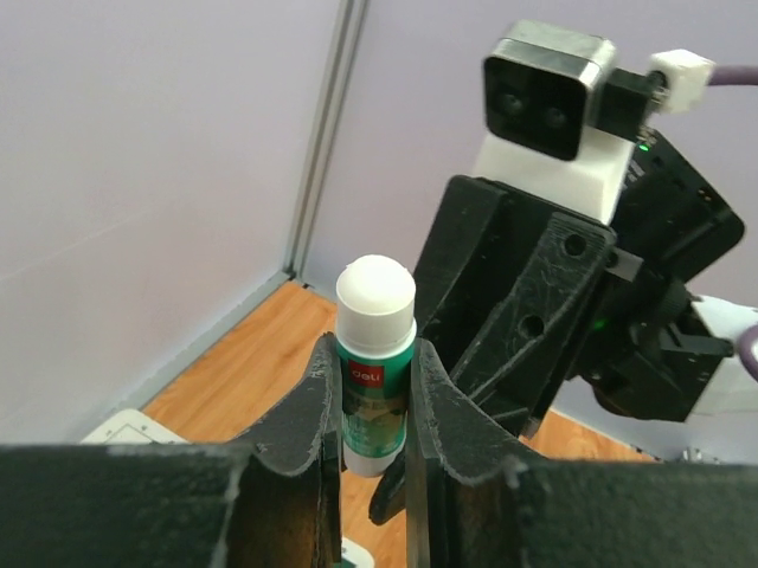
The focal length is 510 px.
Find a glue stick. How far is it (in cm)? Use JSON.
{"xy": [374, 289], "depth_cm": 11.0}
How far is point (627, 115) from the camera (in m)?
0.18
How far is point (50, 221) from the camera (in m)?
0.40
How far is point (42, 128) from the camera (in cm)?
35.9
